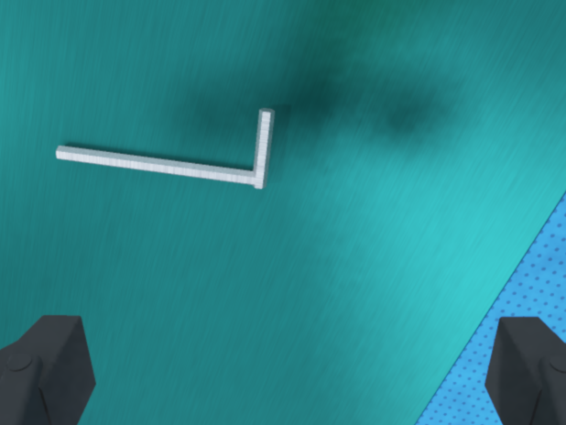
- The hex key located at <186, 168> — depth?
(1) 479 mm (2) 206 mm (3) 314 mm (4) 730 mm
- 2
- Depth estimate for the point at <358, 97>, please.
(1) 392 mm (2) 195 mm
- 2
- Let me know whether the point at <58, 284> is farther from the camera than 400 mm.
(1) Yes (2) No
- 2
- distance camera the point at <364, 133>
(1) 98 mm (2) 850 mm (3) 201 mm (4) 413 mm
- 3
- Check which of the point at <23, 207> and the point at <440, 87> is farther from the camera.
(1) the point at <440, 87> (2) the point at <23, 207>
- 2
